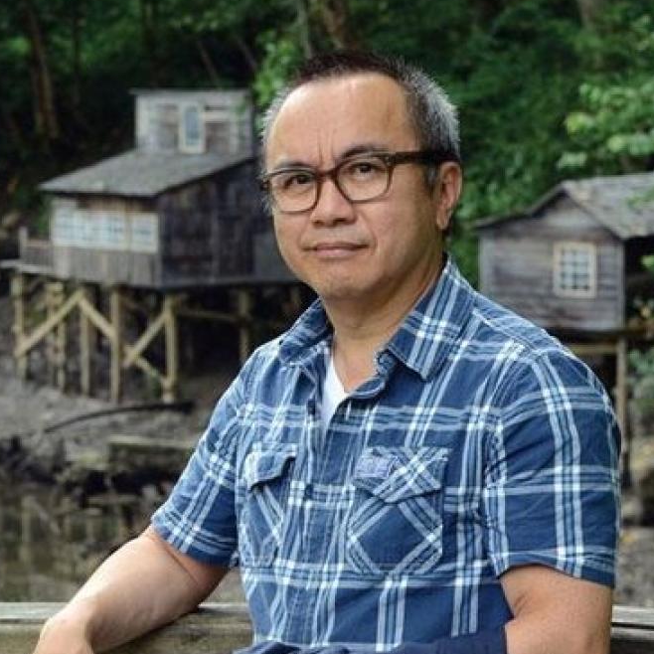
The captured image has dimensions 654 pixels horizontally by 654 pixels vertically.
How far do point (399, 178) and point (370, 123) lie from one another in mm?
92

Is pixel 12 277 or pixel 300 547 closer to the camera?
pixel 300 547

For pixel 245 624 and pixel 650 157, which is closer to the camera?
pixel 245 624

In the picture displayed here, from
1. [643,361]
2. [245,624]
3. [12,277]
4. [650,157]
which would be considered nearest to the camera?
[245,624]

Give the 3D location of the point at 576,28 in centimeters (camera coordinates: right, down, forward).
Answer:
(334, -398, 2811)

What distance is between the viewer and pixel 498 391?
9.74ft

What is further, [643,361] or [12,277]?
[12,277]

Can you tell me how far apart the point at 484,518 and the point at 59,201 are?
3364cm

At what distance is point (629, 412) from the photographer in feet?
78.6

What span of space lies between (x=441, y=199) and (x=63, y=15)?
40163 millimetres

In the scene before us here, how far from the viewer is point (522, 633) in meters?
2.89

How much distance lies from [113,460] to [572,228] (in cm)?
791

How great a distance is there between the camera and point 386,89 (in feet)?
10.3

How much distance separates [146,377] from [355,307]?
3143 cm

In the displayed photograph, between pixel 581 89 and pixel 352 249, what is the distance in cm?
1850

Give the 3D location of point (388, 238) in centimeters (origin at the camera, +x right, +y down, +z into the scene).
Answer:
(9, -13, 314)

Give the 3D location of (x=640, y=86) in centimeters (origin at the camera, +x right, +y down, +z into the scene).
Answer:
(324, -248, 2175)

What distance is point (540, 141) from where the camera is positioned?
27185 millimetres

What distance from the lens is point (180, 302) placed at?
3480 centimetres

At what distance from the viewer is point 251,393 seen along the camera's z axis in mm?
3318

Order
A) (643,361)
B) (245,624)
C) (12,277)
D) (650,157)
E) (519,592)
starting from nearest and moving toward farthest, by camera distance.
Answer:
1. (519,592)
2. (245,624)
3. (643,361)
4. (650,157)
5. (12,277)

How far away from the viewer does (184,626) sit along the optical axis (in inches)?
137

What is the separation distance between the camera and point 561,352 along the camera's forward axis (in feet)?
9.76
